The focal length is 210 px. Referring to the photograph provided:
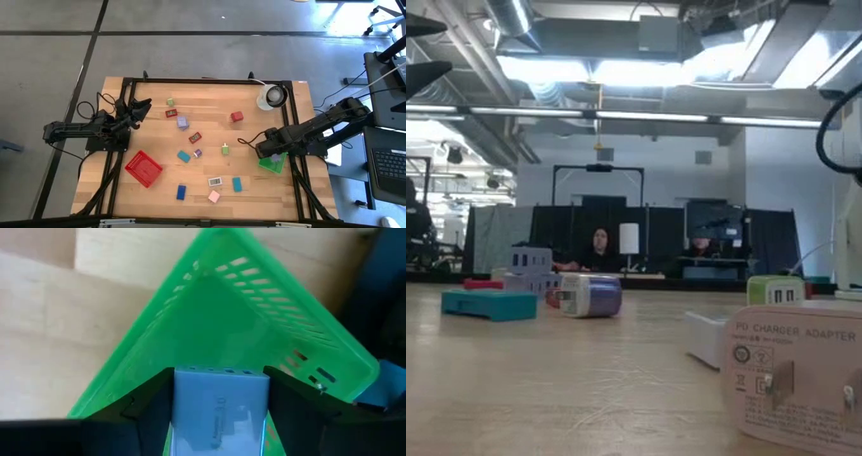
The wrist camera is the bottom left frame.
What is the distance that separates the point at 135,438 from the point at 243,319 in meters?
0.109

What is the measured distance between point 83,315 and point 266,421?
0.128m

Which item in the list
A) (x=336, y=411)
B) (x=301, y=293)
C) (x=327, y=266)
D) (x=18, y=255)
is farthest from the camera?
(x=327, y=266)

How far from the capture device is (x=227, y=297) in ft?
0.458

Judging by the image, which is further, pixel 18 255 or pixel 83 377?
pixel 83 377

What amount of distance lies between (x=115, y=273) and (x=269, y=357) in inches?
4.85

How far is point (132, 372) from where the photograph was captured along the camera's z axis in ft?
0.492

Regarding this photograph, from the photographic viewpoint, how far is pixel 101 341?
14.3cm

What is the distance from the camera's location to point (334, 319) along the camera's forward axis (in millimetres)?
93

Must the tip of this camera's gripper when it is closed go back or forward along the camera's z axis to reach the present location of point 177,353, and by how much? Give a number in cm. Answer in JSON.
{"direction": "forward", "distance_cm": 3.9}

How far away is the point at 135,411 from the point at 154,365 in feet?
0.291

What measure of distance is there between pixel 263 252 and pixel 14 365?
0.570ft

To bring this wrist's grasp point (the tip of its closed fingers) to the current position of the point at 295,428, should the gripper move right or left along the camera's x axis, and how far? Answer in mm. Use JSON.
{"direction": "right", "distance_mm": 24}

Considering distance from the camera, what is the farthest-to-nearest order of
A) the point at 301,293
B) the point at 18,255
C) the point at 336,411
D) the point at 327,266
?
1. the point at 327,266
2. the point at 18,255
3. the point at 301,293
4. the point at 336,411

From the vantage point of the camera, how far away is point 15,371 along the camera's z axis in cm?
14.3

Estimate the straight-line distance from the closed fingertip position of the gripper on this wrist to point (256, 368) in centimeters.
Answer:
5.9

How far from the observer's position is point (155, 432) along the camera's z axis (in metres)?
0.075

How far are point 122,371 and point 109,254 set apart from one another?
0.078m

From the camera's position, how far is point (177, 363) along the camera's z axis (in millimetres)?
150

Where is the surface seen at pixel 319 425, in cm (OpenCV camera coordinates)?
(3.6, 2.6, 6.3)

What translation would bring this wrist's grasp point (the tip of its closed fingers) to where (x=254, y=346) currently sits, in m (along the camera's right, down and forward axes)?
(0.028, -0.015, 0.045)

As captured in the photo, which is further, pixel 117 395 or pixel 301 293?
pixel 117 395

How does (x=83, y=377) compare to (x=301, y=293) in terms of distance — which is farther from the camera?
(x=83, y=377)

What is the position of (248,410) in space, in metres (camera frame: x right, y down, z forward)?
(0.021, 0.032, 0.095)

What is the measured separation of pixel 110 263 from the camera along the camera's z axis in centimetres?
12.7

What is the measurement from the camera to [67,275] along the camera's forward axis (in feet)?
0.415

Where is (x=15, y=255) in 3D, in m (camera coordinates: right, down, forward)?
(-0.109, -0.050, 0.120)
